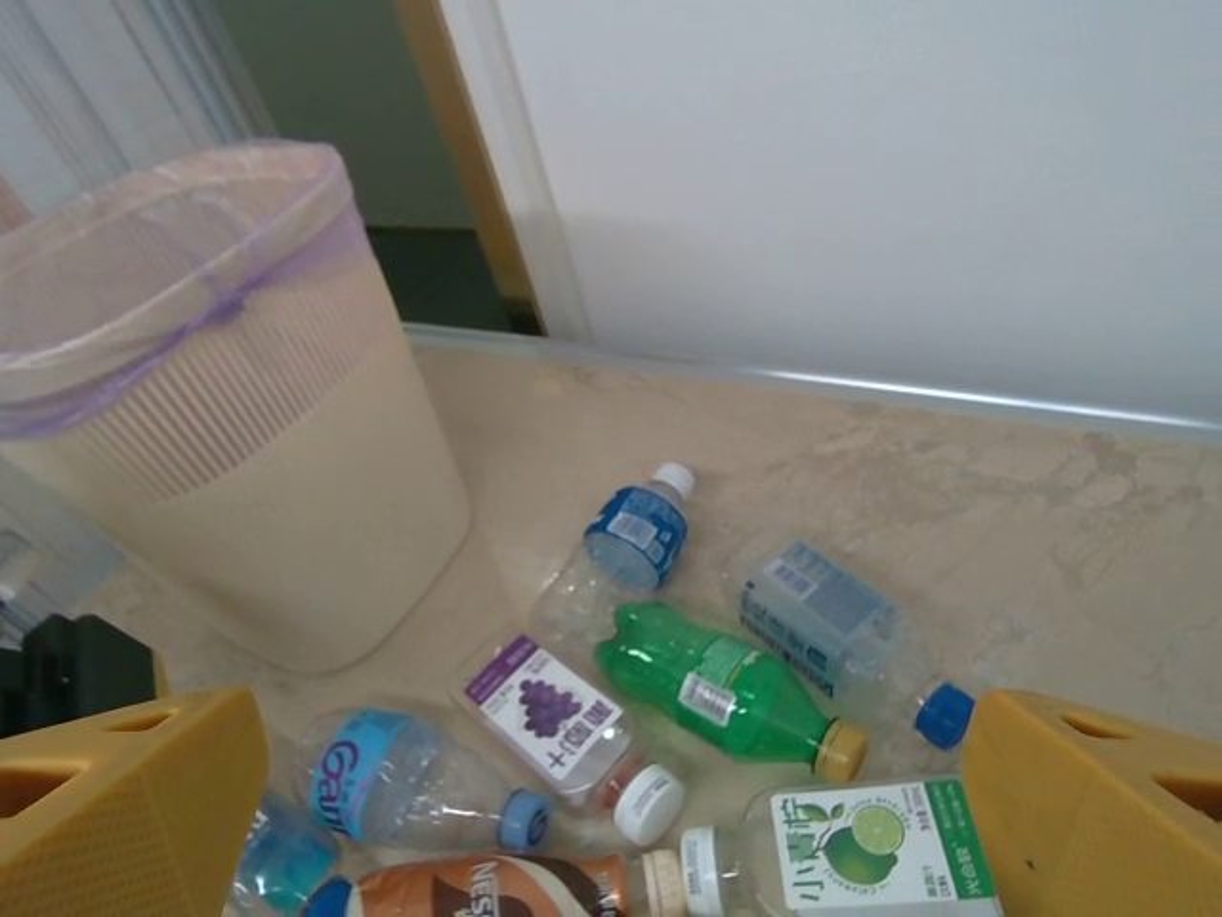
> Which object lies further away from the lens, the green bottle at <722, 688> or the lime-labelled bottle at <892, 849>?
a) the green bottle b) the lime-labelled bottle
a) the green bottle
